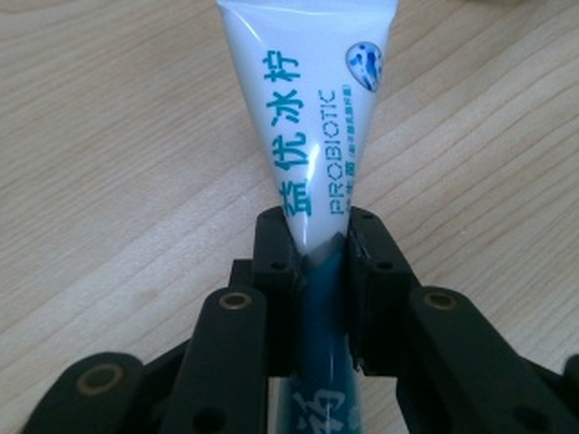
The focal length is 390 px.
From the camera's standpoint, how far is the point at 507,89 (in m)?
0.149

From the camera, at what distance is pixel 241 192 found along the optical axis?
14.5 centimetres

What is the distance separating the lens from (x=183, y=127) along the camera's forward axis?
0.146 metres

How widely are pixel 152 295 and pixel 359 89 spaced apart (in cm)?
10.3

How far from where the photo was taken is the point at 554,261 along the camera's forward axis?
0.145 meters

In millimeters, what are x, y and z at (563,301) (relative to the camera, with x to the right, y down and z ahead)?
(98, 30, 144)

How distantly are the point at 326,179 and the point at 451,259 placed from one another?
0.081m

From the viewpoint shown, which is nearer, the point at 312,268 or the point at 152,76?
the point at 312,268

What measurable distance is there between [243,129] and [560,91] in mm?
119

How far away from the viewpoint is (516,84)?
149mm

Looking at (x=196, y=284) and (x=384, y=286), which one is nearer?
(x=384, y=286)

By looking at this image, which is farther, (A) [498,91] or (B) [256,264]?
(A) [498,91]

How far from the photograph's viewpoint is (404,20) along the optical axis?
150 millimetres

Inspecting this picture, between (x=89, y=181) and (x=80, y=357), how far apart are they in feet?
0.211

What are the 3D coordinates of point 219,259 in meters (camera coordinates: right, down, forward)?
(-0.026, 0.016, 0.143)

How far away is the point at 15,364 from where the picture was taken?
0.453ft

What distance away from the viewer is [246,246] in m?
0.143

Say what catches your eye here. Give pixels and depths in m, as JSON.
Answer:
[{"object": "white toothpaste tube", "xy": [303, 116], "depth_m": 0.082}]
